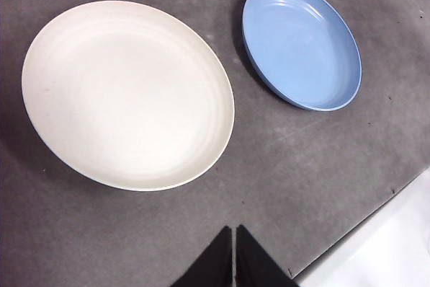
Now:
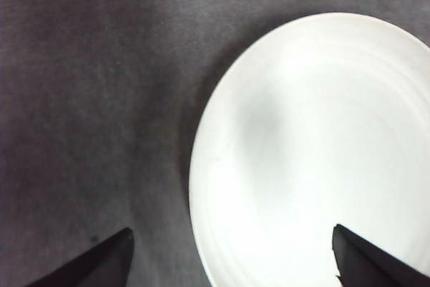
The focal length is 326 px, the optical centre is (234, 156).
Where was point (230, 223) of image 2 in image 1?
[63, 125]
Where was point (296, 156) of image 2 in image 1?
[105, 85]
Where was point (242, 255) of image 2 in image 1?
[76, 143]
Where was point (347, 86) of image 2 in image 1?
[133, 44]
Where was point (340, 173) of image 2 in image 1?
[138, 93]
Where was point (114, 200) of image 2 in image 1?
out of view
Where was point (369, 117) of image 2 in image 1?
[151, 61]
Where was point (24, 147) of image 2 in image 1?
out of view
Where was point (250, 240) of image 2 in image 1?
[81, 135]
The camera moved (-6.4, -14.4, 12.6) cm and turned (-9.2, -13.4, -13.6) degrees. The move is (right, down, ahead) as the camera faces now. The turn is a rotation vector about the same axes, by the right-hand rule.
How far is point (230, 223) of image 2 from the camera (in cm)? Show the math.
In image 1: (63, 125)
Lens distortion: small
Corrected for the turn = (63, 125) rotated by (9.2, 13.4, 13.6) degrees = (163, 47)
Disparity in y = 47 - 223 = -176 px
Pixels from centre = 47 - 156 = -109 px
Depth = (focal length × move down - pixels from centre × move ahead) / disparity = (326 × (-14.4) - (-109) × 12.6) / (-176) = (-4694.4 - (-1373.4)) / (-176) = -3321 / (-176) = 18.9 cm
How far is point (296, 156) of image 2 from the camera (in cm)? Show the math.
In image 1: (105, 85)
Lens distortion: small
Corrected for the turn = (105, 85) rotated by (9.2, 13.4, 13.6) degrees = (208, 14)
Disparity in y = 14 - 156 = -142 px
Pixels from centre = 14 - 156 = -142 px
Depth = (focal length × move down - pixels from centre × move ahead) / disparity = (326 × (-14.4) - (-142) × 12.6) / (-142) = (-4694.4 - (-1789.2)) / (-142) = -2905.2 / (-142) = 20.5 cm
